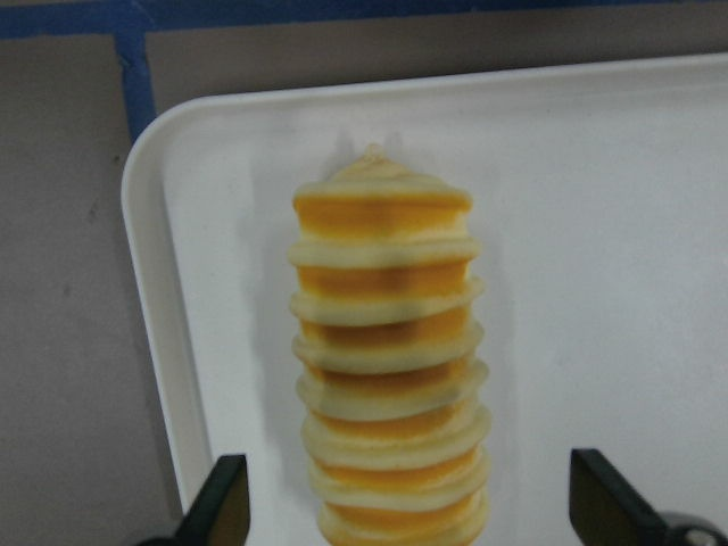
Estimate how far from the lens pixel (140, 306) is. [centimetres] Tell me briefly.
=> Relative to the camera, pixel (140, 306) sits at a depth of 20.0 centimetres.
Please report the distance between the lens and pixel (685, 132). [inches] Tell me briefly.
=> From where the picture was taken, pixel (685, 132) is about 7.6 inches away.
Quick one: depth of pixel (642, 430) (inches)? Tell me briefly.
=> Pixel (642, 430) sits 8.8 inches from the camera.
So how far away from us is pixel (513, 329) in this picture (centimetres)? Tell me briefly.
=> The distance between the lens and pixel (513, 329) is 20.9 centimetres.
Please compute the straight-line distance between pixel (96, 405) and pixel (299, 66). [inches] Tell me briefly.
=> The vector from pixel (96, 405) to pixel (299, 66) has a length of 6.0 inches.
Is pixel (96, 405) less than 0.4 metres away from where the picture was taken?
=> Yes
